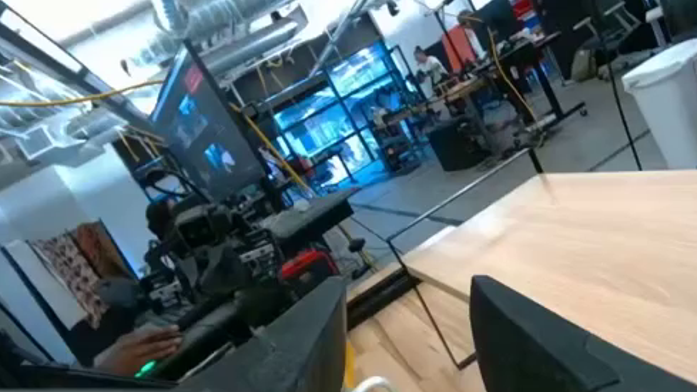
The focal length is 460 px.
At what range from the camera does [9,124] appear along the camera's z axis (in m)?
3.403

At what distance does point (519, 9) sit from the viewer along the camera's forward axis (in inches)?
165.49

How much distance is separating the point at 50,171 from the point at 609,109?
479.4cm

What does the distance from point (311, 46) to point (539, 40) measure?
2.153 metres

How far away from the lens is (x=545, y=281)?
0.313 meters

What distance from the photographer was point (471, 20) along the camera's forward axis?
4.256m

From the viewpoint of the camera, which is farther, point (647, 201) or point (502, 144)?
point (502, 144)

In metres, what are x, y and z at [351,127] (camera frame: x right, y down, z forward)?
(0.037, -0.694, 4.760)

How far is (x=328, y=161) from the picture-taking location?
4.746m

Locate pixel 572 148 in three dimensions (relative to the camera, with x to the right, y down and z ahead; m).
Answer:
(1.833, -0.384, 3.704)

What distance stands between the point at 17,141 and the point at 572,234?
3.946m

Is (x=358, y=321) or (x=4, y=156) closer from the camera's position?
(x=358, y=321)

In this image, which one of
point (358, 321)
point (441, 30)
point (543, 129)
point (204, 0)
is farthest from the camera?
point (441, 30)

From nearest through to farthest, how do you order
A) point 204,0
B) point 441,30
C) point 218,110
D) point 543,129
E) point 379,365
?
point 379,365 → point 218,110 → point 204,0 → point 543,129 → point 441,30

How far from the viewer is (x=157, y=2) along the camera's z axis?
2936mm

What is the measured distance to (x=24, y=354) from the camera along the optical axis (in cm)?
70.3

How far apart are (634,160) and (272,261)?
123.18 inches

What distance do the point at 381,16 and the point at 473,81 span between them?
3.851 feet

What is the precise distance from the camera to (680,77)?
2.460 metres

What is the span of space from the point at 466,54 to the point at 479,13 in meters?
0.383

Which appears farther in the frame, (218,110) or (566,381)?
(218,110)

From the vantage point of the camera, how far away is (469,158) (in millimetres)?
4382

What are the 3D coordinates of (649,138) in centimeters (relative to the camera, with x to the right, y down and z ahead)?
(216.3, -41.0, 321.9)
